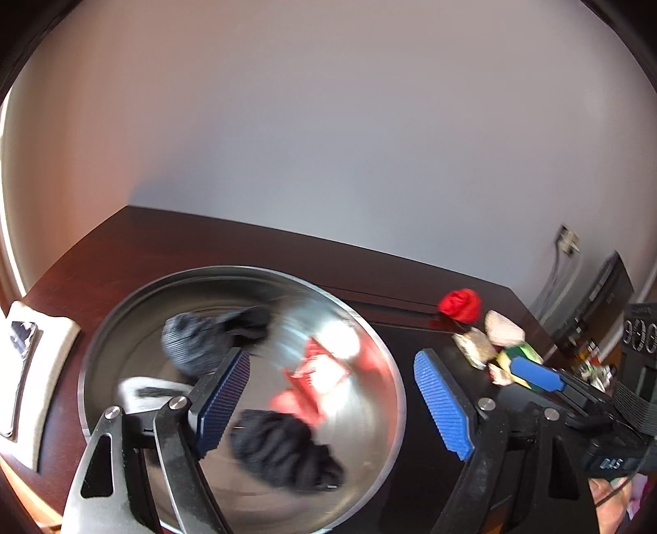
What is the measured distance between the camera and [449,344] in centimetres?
34.3

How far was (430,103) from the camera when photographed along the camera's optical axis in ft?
1.179

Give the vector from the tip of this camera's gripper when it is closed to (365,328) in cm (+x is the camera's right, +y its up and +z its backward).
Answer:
(3.1, -0.7, -9.0)

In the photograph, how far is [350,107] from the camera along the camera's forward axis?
0.358m

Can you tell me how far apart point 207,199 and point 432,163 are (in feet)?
1.443

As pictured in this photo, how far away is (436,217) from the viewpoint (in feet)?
1.637

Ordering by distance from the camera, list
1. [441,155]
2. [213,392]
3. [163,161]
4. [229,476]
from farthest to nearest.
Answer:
[441,155], [163,161], [229,476], [213,392]

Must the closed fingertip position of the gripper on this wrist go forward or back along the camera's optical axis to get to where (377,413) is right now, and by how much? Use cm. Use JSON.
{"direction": "forward", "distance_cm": 5.6}

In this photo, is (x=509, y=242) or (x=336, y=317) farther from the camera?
(x=509, y=242)

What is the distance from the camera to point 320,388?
20.8 centimetres

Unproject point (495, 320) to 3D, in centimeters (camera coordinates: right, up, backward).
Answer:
(28.1, -6.7, -36.4)

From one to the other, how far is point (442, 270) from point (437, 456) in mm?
459

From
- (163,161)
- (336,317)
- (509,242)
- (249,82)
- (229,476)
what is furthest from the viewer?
(509,242)

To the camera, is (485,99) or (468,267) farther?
(468,267)

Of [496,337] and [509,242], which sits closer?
[496,337]

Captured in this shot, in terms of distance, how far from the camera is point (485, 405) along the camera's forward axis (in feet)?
0.220

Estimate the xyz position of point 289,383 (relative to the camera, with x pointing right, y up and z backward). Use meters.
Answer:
(-0.037, -0.092, -0.213)

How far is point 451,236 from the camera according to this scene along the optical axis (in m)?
0.530

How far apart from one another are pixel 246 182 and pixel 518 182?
62.0cm

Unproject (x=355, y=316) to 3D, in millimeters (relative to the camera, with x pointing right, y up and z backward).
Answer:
(22, -32, -230)

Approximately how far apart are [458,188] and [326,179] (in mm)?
282

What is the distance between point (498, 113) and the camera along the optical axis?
1.194 ft

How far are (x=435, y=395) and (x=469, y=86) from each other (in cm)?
55.0

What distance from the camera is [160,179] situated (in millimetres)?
383

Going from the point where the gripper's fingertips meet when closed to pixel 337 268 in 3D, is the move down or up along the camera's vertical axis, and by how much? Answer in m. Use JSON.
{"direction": "up", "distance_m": 0.057}

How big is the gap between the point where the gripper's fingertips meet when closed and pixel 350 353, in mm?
104

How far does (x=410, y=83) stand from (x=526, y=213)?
45.2 cm
